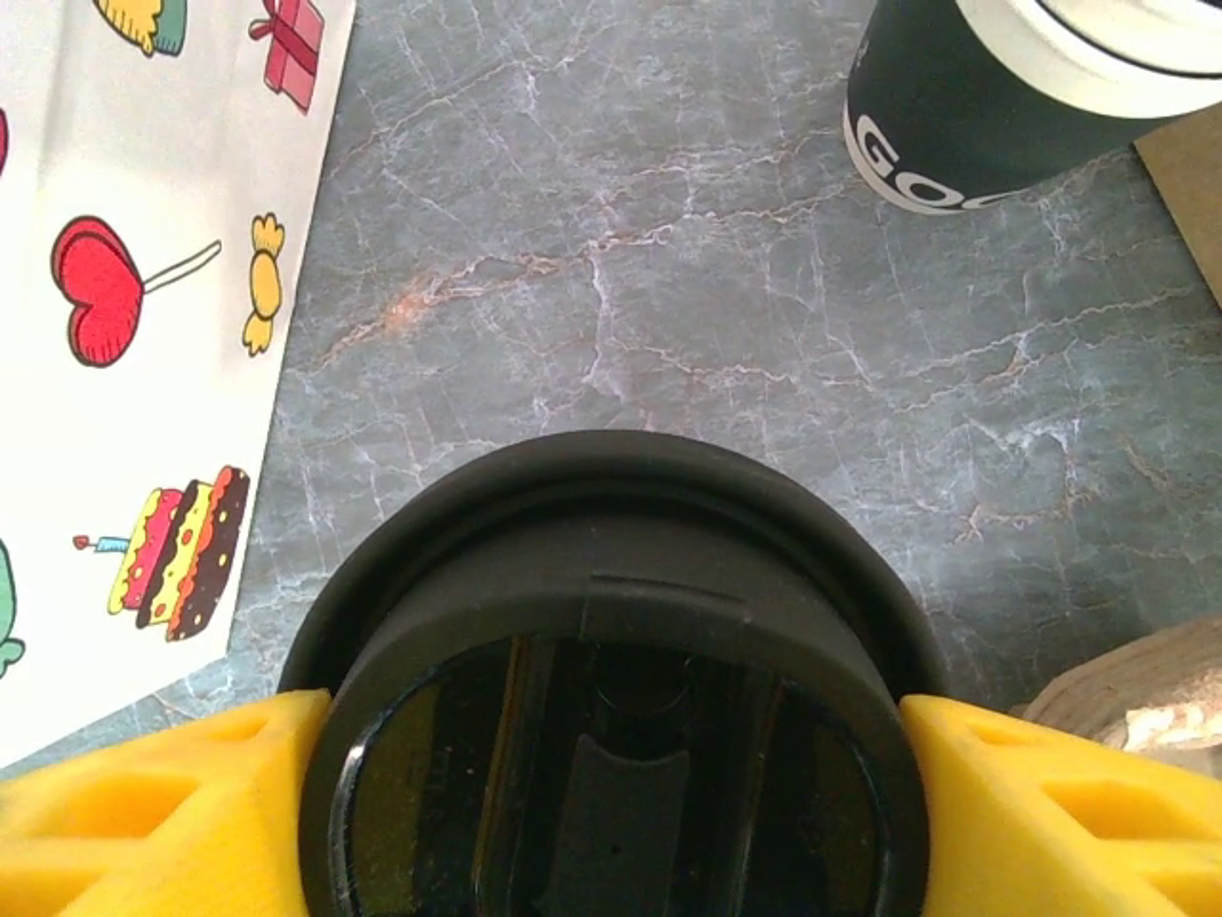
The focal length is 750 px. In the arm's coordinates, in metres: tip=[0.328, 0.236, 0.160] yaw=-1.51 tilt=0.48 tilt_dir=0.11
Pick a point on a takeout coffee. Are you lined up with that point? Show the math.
Takeout coffee: at (1012, 106)
Spot straight below the gripper: (621, 733)
Gap right in the picture ≈ 0.082 m
Gap up in the picture ≈ 0.109 m
Picture right, in the arm's axes = (cos(yaw), sin(yaw)) = (cos(-1.51), sin(-1.51)) = (0.061, -0.998)
Picture up, in the arm's axes = (-sin(yaw), cos(yaw)) = (0.998, 0.061)
Move = gap right × picture right + gap up × picture up = 0.082 × (0.061, -0.998) + 0.109 × (0.998, 0.061) = (0.114, -0.075) m
Goal = tip + move = (0.328, 0.236) + (0.114, -0.075) = (0.442, 0.161) m
Length of the move = √(0.114² + (-0.075)²) = 0.136 m
Lined up (within 0.02 m)? 0.136 ≥ 0.02, so no
